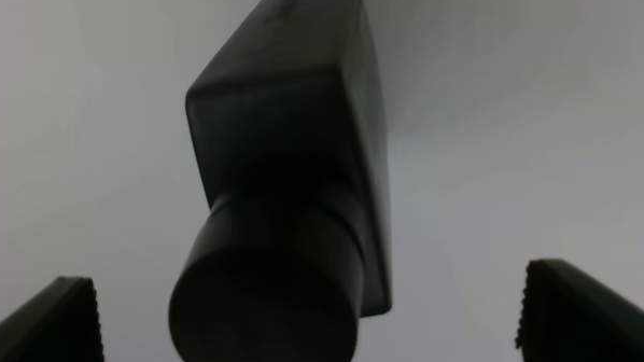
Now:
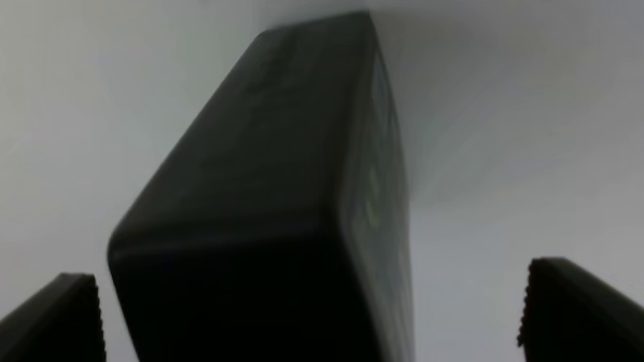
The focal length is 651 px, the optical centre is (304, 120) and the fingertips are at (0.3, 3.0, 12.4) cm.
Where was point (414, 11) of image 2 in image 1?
out of view
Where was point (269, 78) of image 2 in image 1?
[282, 13]
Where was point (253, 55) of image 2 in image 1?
[266, 3]
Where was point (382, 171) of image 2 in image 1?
[372, 83]
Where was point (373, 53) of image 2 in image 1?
[360, 4]
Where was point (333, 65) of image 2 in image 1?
[331, 5]
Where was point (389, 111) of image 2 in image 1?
[373, 52]
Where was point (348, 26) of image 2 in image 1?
out of view
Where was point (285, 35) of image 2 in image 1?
out of view
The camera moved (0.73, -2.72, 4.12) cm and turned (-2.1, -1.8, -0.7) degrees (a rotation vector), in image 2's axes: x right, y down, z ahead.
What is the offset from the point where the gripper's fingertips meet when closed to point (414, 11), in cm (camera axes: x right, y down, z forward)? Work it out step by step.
Match in image 1: out of view, so can't triangulate
Estimated depth ≈ 17.4 cm
Right of the camera = (x - centre x) · depth / focal length = (414 - 304) · 17.4 / 651 = 2.9 cm
Down from the camera = (y - centre y) · depth / focal length = (11 - 120) · 17.4 / 651 = -2.9 cm
From the fingertips = (right, down, depth) - fingertips = (2.9, -2.9, 17.4) - (0.3, 3.0, 12.4) = (2.6, -5.9, 5.0) cm
Between the fingers? no
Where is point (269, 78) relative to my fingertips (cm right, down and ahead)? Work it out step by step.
Match in image 1: (282, 13)
Lens distortion: small
With the camera's turn undone = (282, 13) rotated by (2.1, 1.8, 0.7) degrees = (304, -12)
Shift in y = -12 - 78 = -90 px
Pixels from centre = -12 - 120 = -132 px
Depth = (focal length · move down - pixels from centre · move ahead) / shift = (651 · (-2.72) - (-132) · 4.12) / (-90) = (-1770.72 - (-543.84)) / (-90) = -1226.88 / (-90) = 13.6 cm
Right of the camera = (x - centre x) · depth / focal length = (269 - 304) · 13.6 / 651 = -0.7 cm
Down from the camera = (y - centre y) · depth / focal length = (78 - 120) · 13.6 / 651 = -0.9 cm
From the fingertips = (right, down, depth) - fingertips = (-0.7, -0.9, 13.6) - (0.3, 3.0, 12.4) = (-1.0, -3.9, 1.2) cm
Between the fingers? no
